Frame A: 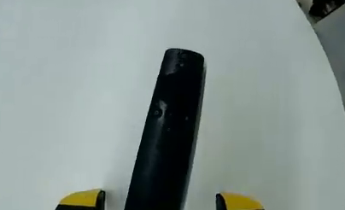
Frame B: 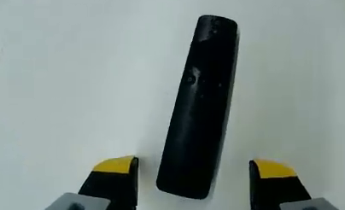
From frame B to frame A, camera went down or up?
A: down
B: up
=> B
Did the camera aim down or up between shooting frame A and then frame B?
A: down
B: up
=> A
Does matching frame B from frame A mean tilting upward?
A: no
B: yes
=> A
